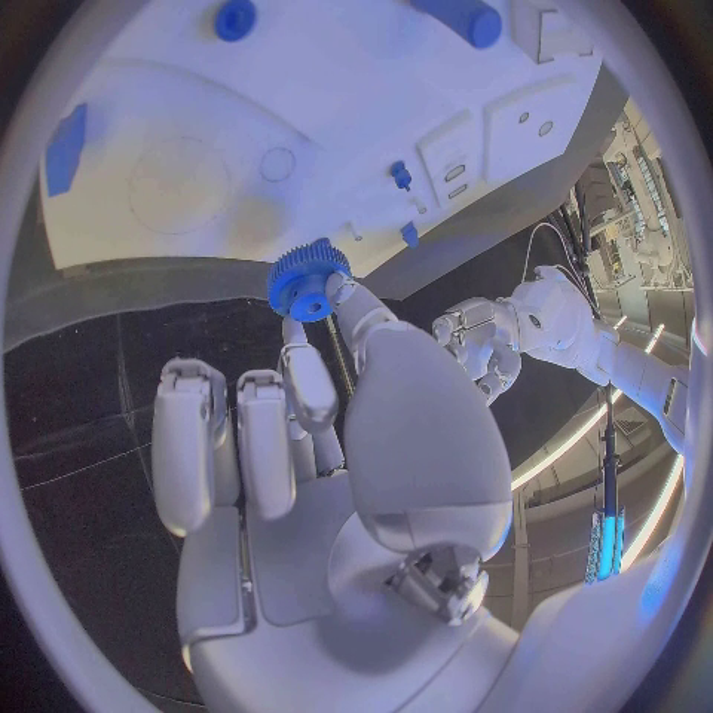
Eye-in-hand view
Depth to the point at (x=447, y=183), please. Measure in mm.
167
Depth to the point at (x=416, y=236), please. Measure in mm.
242
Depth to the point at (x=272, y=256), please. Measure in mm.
189
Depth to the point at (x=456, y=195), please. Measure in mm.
194
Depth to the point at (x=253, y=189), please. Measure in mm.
108
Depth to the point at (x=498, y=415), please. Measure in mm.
897
